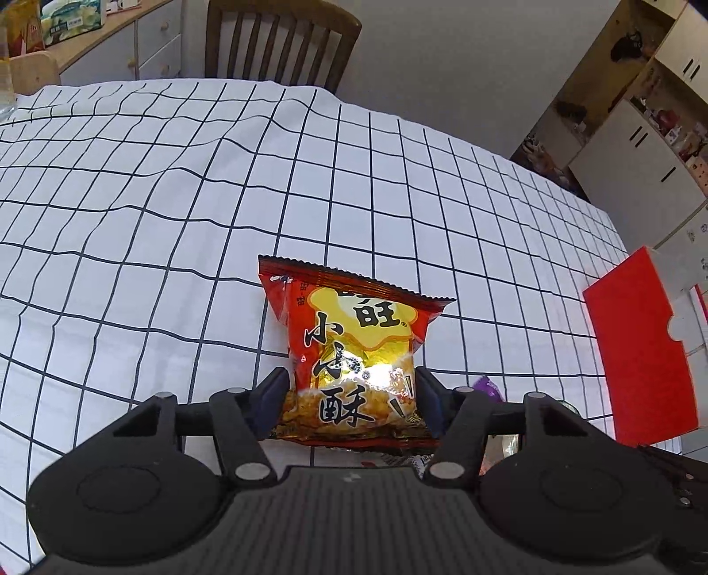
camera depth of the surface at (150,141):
258 millimetres
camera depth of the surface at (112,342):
172 millimetres
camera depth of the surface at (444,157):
376 millimetres
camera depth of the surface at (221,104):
310 millimetres
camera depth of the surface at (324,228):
265 millimetres
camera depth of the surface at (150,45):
520 millimetres
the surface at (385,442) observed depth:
132 millimetres
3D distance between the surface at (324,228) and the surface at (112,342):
183 millimetres
